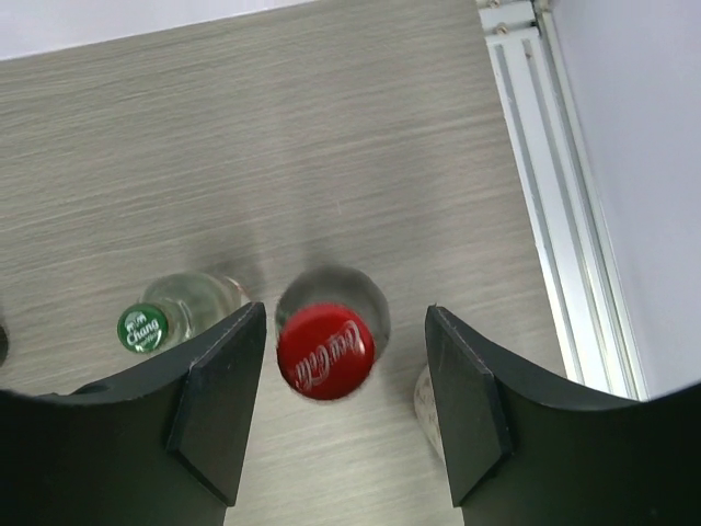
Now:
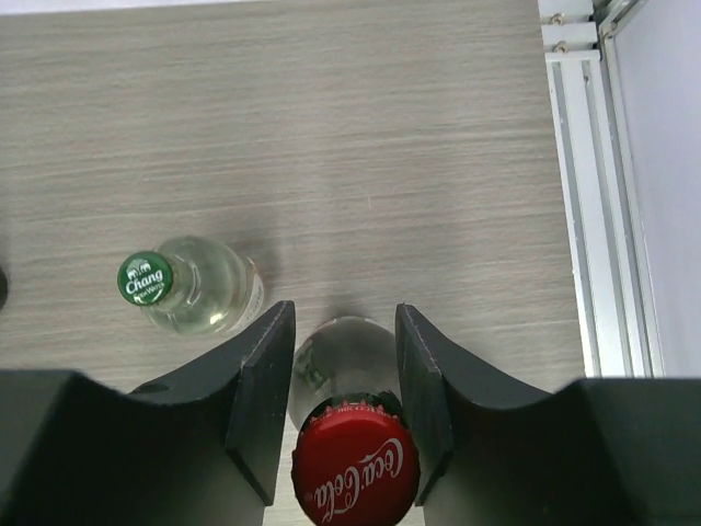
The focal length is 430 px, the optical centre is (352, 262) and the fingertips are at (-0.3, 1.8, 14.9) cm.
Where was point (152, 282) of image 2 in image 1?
[150, 331]
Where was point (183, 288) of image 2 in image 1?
[178, 329]
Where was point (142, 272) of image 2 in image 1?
[139, 323]
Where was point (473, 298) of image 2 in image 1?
[447, 283]
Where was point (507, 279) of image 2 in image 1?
[476, 261]
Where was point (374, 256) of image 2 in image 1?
[350, 258]
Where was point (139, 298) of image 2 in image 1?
[141, 347]
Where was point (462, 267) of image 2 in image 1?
[434, 256]
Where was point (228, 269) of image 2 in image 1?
[215, 299]
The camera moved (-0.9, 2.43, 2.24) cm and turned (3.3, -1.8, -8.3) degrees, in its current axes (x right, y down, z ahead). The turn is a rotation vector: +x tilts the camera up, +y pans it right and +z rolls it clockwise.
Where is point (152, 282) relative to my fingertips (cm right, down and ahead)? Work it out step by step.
In image 1: (150, 331)
Lens distortion: small
Corrected for the turn = (150, 331) rotated by (-3.3, 1.8, 8.3) degrees = (155, 326)
Disparity in y = 326 − 282 = 44 px
Pixels from centre = 326 − 262 = 64 px
Depth = (focal length × move down − pixels from centre × move ahead) / disparity = (430 × 2.43 − 64 × 2.24) / 44 = (1044.9 − 143.36) / 44 = 901.54 / 44 = 20.5 cm
Right of the camera = (x − centre x) × depth / focal length = (152 − 352) × 20.5 / 430 = -9.5 cm
Down from the camera = (y − centre y) × depth / focal length = (282 − 262) × 20.5 / 430 = 1.0 cm
From the fingertips = (right, down, depth) − fingertips = (-9.5, 1.0, 20.5) − (-0.3, 1.8, 14.9) = (-9.2, -0.8, 5.6) cm
Between the fingers? no
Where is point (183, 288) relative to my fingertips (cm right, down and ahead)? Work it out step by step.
In image 1: (178, 329)
Lens distortion: small
Corrected for the turn = (178, 329) rotated by (-3.3, 1.8, 8.3) degrees = (182, 329)
Disparity in y = 329 − 288 = 41 px
Pixels from centre = 329 − 262 = 67 px
Depth = (focal length × move down − pixels from centre × move ahead) / disparity = (430 × 2.43 − 67 × 2.24) / 41 = (1044.9 − 150.08) / 41 = 894.82 / 41 = 21.8 cm
Right of the camera = (x − centre x) × depth / focal length = (183 − 352) × 21.8 / 430 = -8.6 cm
Down from the camera = (y − centre y) × depth / focal length = (288 − 262) × 21.8 / 430 = 1.3 cm
From the fingertips = (right, down, depth) − fingertips = (-8.6, 1.3, 21.8) − (-0.3, 1.8, 14.9) = (-8.3, -0.5, 6.9) cm
Between the fingers? no
